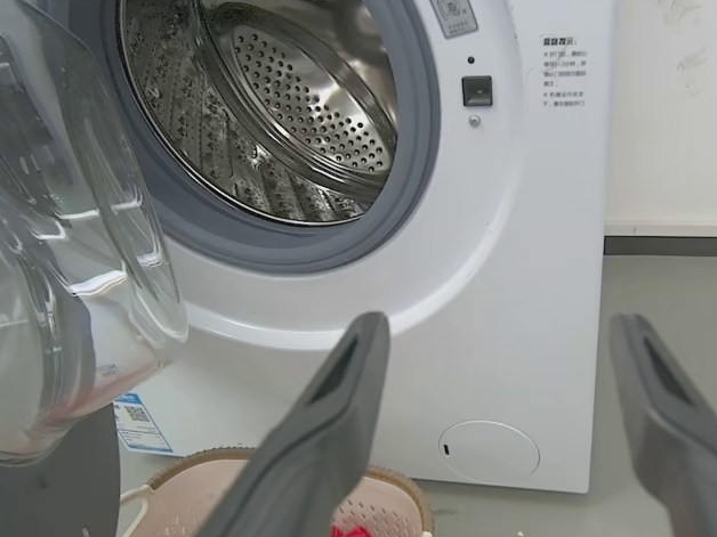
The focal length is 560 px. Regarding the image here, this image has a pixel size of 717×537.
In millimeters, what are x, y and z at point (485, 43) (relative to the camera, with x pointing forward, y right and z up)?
(401, 89, 161)

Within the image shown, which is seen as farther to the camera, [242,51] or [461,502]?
[242,51]

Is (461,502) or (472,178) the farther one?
(461,502)

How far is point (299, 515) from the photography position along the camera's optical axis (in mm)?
77

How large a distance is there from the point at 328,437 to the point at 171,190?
0.570 meters

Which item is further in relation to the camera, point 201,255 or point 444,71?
point 201,255

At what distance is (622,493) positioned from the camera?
2.031ft

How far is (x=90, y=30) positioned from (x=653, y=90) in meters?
0.802

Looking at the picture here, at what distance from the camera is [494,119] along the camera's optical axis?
425 millimetres

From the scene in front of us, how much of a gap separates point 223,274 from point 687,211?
2.744ft

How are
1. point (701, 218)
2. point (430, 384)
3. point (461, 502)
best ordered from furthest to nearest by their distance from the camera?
point (701, 218) → point (461, 502) → point (430, 384)

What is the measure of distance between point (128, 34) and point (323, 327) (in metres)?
0.334

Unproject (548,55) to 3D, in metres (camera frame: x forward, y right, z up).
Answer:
(0.371, 0.126, 0.145)

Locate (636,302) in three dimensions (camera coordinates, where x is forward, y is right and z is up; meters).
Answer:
(0.919, 0.482, -0.058)

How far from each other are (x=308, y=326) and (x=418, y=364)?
0.122m

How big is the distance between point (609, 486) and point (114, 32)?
0.710 metres

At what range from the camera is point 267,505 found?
7.6 cm

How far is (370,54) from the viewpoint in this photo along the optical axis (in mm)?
815

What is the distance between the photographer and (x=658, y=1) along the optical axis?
0.825 m

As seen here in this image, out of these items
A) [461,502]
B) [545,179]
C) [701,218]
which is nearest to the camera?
[545,179]

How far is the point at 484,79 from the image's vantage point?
0.413 meters

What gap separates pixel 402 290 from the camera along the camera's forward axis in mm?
543

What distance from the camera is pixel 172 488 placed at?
61.4 cm
